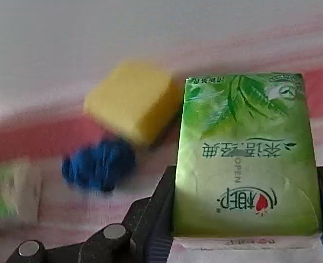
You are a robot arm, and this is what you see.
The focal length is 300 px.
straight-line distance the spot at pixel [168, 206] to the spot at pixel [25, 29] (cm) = 25.5
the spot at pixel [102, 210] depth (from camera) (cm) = 20.3
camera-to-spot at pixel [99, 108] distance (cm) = 22.1
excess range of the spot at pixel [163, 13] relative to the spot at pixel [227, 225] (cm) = 15.0
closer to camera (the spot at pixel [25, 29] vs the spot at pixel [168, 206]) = spot at pixel [168, 206]
